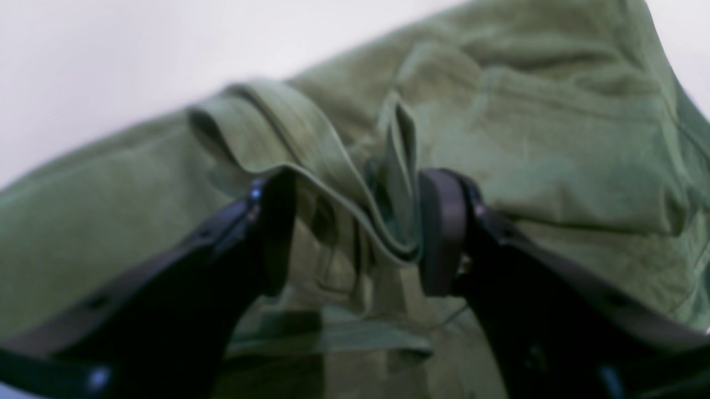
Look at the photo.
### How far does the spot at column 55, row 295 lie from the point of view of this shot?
115 millimetres

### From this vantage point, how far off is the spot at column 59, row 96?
132 millimetres

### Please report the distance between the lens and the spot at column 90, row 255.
120 millimetres

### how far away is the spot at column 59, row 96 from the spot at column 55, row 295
87 millimetres

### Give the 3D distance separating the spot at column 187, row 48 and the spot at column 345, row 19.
80 millimetres

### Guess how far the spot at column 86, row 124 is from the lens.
134 millimetres

